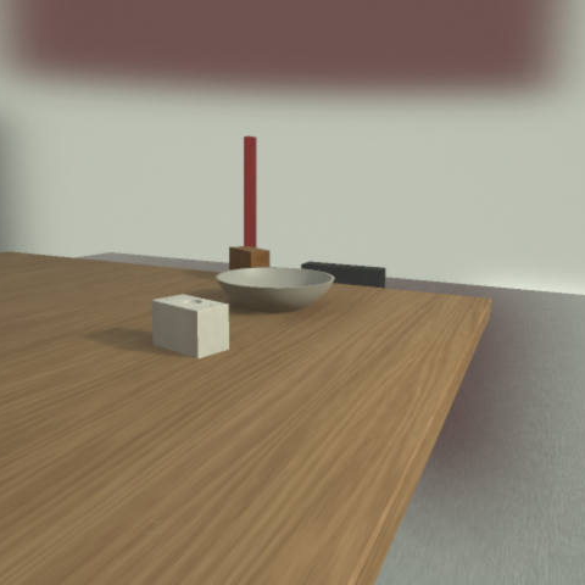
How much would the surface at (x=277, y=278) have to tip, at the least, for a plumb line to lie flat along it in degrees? 36
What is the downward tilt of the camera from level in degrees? 12
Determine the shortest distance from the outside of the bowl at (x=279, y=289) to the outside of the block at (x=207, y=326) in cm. 9.6
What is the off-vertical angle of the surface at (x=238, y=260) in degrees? 0
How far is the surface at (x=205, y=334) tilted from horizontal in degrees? 90
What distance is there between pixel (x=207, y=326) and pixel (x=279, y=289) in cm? 15.2
